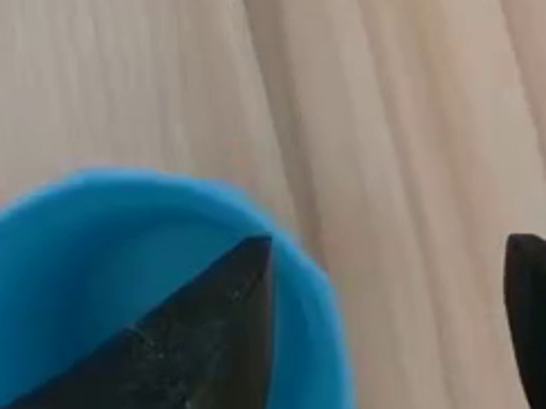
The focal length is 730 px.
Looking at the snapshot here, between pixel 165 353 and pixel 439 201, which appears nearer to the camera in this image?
pixel 165 353

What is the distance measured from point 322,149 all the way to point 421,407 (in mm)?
107

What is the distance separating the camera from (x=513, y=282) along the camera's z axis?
0.333 ft

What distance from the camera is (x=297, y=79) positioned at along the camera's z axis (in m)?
0.285

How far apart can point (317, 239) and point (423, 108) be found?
66 mm

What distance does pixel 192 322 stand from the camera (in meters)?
0.078

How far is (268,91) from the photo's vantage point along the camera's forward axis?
28.4 cm

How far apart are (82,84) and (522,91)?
16.9 centimetres

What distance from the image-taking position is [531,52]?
284 millimetres

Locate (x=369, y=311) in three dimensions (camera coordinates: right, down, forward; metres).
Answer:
(0.038, 0.041, 0.285)

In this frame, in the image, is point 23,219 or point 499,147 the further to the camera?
point 499,147

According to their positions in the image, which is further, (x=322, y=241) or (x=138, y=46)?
(x=322, y=241)

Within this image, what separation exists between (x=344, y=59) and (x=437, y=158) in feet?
0.176

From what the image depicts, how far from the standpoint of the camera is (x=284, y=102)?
0.284 metres

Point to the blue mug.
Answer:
[122, 317]

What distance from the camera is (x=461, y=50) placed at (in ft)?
0.932

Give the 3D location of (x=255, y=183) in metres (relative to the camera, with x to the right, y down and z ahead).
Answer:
(-0.006, -0.008, 0.243)

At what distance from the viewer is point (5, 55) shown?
243mm
